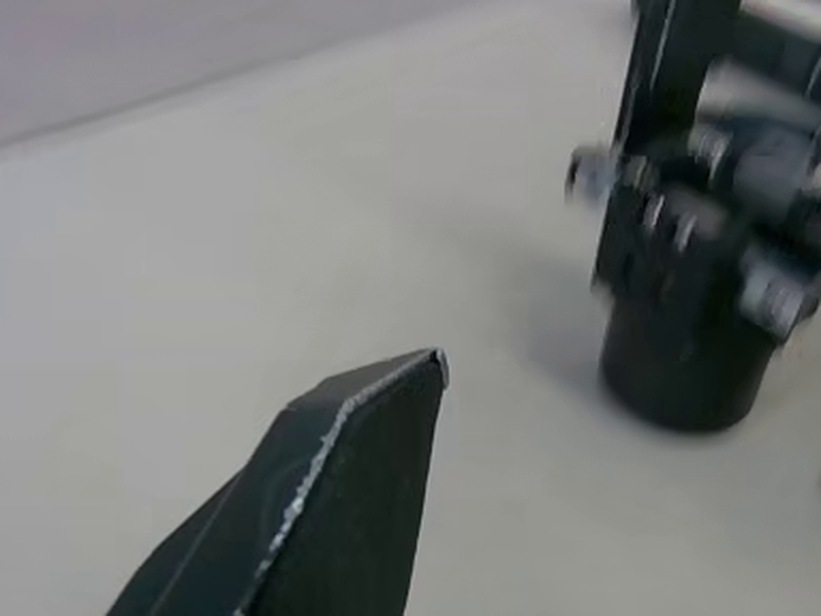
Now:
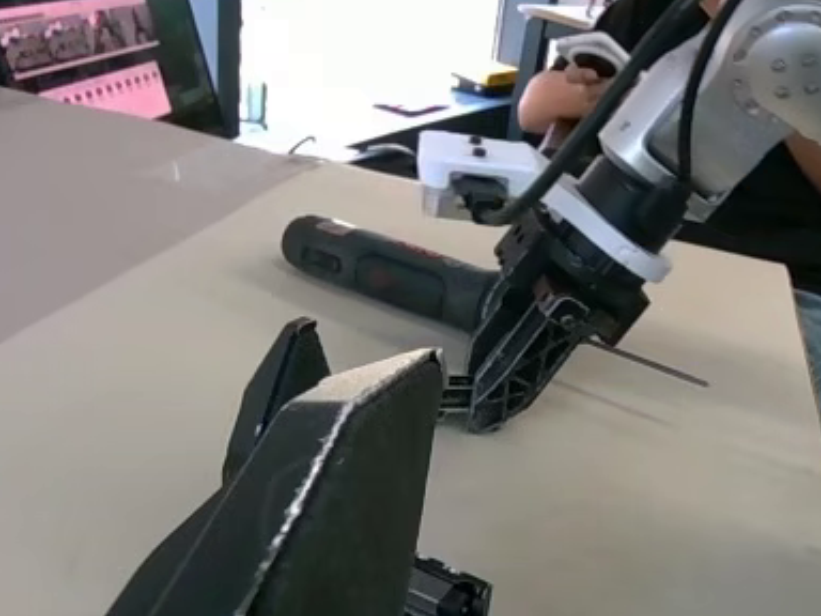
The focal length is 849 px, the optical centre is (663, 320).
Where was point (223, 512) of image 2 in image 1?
on the gripper
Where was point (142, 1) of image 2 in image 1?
out of view
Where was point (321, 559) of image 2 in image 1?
on the gripper
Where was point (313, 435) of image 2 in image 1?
on the gripper
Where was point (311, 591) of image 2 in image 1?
on the gripper
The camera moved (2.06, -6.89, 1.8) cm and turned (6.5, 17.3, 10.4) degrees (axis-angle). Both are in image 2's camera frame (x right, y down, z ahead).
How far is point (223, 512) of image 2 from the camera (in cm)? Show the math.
Same point in image 1: it moves with the camera, so can't triangulate
Depth by eye ≈ 6.4 cm
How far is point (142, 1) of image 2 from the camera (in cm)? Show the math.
Same point in image 1: out of view, so can't triangulate
Depth by eye ≈ 80.7 cm
